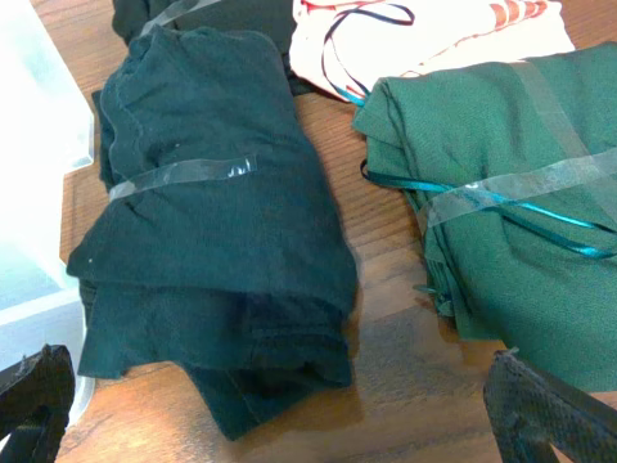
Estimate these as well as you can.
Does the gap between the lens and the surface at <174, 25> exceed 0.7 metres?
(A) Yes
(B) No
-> (B) No
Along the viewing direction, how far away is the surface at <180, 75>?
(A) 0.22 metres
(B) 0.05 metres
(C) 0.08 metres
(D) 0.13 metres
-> (A) 0.22 metres
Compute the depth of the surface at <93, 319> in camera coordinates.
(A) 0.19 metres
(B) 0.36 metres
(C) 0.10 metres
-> (A) 0.19 metres
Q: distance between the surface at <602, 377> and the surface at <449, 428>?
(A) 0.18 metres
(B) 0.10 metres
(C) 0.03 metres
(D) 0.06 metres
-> (D) 0.06 metres
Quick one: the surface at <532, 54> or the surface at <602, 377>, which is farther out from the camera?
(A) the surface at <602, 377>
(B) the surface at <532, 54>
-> (B) the surface at <532, 54>
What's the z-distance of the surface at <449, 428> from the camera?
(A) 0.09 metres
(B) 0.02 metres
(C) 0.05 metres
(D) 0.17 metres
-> (D) 0.17 metres
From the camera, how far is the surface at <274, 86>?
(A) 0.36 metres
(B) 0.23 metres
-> (B) 0.23 metres
